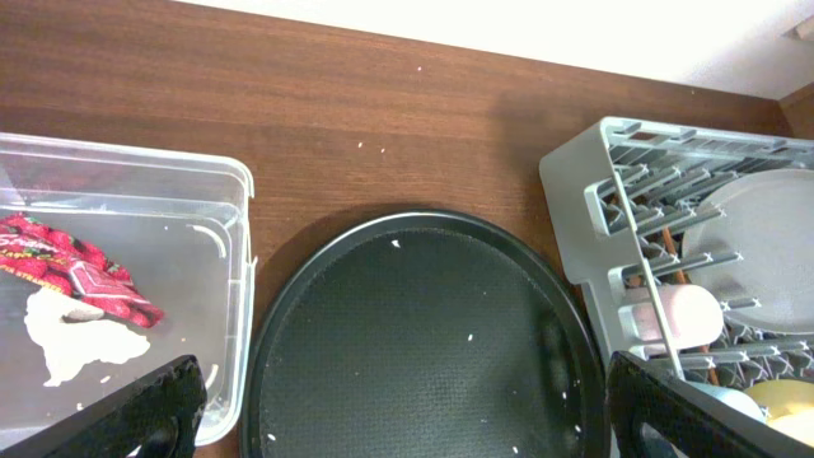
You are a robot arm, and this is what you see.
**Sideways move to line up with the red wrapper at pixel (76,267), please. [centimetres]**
left 24 cm

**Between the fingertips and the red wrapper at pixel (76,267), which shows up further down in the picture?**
the fingertips

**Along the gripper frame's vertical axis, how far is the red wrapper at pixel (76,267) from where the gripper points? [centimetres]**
down 9 cm

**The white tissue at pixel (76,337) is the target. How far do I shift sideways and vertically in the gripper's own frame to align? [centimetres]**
left 23 cm; down 12 cm

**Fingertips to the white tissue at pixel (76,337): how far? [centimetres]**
30 cm

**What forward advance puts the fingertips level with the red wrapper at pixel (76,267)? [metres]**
0.19 m

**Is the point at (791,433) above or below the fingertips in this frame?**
below

